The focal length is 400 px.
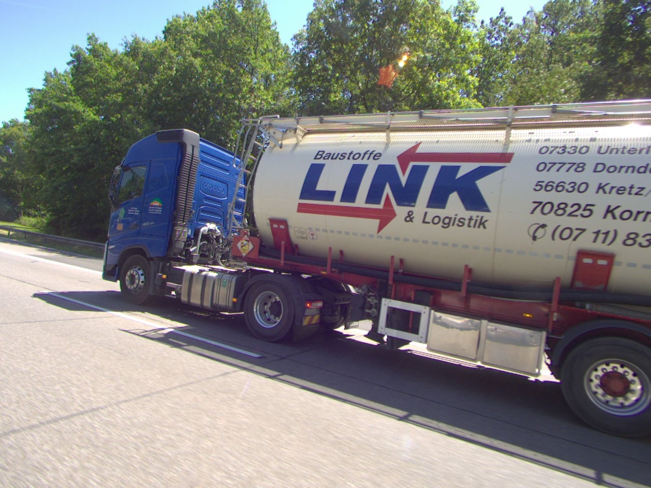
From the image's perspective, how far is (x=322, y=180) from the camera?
255 inches

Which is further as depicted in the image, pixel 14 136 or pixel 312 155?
pixel 14 136

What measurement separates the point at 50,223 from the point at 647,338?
48671mm

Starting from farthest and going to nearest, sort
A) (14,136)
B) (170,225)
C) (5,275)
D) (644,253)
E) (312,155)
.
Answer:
(14,136)
(5,275)
(170,225)
(312,155)
(644,253)

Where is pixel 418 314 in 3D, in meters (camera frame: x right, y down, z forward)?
(1.39, 1.03, 6.07)

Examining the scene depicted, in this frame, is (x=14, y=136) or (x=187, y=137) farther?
(x=14, y=136)

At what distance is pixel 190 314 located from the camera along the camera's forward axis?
8225 millimetres

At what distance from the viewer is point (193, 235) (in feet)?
25.5

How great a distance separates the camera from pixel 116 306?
7994mm

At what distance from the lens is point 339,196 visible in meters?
6.33

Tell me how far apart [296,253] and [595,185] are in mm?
4759

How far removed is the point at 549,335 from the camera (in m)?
4.98

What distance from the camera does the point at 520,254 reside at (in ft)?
17.4

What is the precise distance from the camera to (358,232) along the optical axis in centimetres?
633

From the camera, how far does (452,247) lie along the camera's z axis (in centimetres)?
584

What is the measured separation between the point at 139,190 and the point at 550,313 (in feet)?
25.2

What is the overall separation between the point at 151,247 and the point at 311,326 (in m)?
3.95

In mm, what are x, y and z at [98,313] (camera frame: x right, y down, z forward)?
(-4222, 1240, 7188)

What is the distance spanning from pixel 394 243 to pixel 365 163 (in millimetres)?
1268

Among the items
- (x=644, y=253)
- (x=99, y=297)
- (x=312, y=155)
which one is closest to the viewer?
(x=644, y=253)

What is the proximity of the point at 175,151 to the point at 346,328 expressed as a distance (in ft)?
16.5

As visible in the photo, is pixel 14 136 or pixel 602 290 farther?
pixel 14 136

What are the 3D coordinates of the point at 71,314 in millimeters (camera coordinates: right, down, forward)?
(-4462, 1186, 6767)
